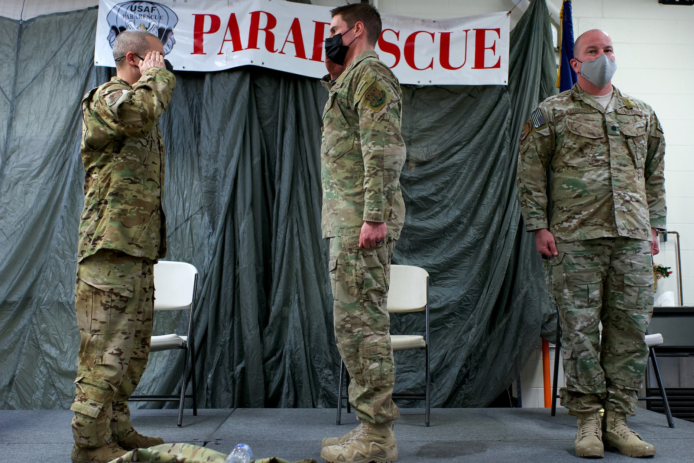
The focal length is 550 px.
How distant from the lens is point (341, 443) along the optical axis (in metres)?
1.93

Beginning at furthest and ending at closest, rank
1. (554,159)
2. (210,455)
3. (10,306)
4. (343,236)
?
(10,306), (554,159), (343,236), (210,455)

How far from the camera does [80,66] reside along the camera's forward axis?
11.3 feet

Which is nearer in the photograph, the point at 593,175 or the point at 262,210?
the point at 593,175

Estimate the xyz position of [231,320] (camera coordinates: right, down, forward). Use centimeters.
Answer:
(-69, 53, 329)

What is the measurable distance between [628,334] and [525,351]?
1.29 meters

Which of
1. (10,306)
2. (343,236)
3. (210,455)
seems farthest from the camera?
(10,306)

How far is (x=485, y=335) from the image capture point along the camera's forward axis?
335 cm

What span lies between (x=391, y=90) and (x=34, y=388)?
2704 mm

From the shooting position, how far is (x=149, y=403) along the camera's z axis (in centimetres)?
324

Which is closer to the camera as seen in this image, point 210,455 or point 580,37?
point 210,455

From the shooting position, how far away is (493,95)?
11.8 ft

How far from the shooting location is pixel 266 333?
130 inches

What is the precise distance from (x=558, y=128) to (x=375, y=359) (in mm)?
1207

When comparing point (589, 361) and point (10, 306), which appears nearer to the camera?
point (589, 361)

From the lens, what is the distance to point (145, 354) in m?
2.13

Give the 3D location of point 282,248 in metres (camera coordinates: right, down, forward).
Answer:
(-0.40, 0.11, 3.38)

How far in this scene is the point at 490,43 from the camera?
3541 millimetres

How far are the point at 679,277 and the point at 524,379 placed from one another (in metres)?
1.36

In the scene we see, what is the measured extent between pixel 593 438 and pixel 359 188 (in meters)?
1.25

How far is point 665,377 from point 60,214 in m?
3.83

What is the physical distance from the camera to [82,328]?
1.89 m

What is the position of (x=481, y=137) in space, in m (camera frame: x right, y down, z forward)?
(0.87, -0.61, 3.54)
